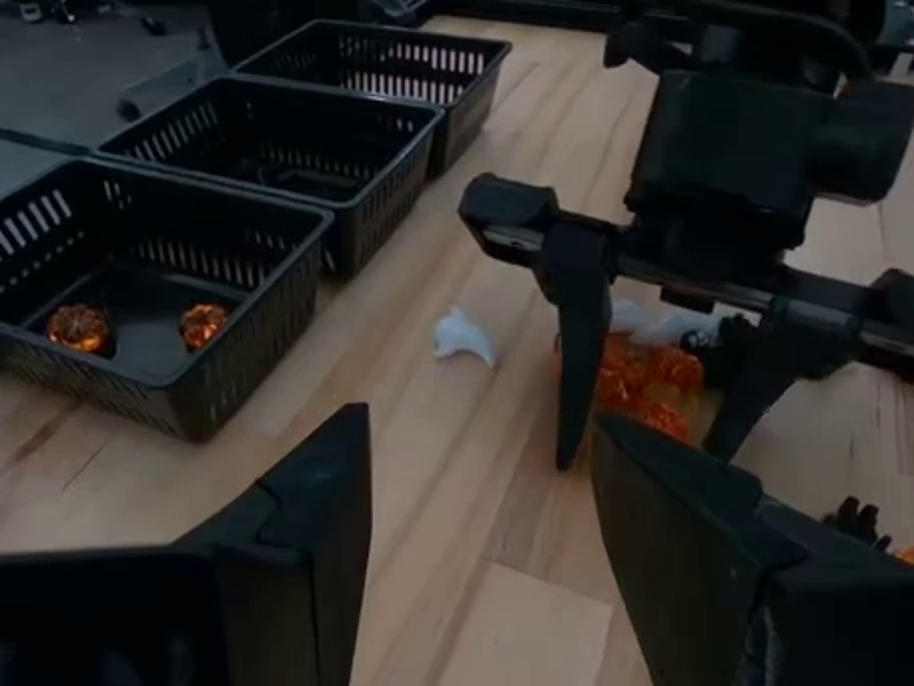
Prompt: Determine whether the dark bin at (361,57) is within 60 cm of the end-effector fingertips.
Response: yes

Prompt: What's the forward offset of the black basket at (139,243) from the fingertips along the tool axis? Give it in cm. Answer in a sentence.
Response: Measured along the approach axis, the fingertips are short of the black basket at (139,243) by 23.3 cm.

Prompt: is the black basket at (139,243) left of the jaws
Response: yes

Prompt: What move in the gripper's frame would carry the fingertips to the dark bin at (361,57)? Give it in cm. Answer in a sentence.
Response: Move the gripper 7.9 cm to the left, 8.2 cm up and 41.4 cm forward.

